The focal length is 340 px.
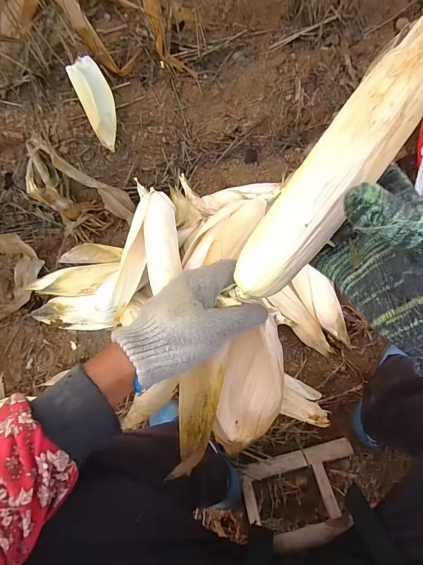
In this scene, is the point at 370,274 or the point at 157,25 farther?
the point at 157,25

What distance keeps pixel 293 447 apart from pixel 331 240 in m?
0.487

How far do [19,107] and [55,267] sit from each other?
421mm

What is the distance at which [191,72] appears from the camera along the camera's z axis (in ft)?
2.701

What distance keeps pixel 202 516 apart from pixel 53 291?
53.6 centimetres

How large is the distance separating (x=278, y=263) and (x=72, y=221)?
606mm

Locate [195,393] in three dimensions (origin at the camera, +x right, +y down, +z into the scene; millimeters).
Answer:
(-17, 116, 349)

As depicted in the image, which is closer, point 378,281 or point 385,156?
point 385,156

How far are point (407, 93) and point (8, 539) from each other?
0.355 metres

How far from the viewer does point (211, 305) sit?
288 mm

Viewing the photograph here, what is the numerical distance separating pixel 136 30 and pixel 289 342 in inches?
33.15

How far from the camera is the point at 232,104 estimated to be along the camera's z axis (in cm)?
80.8

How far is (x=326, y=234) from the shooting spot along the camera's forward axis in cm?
24.6

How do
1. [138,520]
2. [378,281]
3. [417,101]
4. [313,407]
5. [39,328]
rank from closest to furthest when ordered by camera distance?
[417,101] < [378,281] < [138,520] < [313,407] < [39,328]

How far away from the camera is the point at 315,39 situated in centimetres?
81.2

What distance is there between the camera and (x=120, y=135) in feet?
2.730

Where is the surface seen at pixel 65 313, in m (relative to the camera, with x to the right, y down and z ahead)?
(-0.315, 0.068, 0.735)

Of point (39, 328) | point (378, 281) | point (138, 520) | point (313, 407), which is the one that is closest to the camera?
point (378, 281)

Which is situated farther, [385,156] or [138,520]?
[138,520]

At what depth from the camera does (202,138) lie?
0.812 meters

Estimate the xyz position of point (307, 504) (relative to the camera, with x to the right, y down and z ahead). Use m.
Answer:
(0.176, 0.405, 0.598)

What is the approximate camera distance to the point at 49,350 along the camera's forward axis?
29.24 inches

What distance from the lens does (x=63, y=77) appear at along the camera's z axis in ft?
2.878
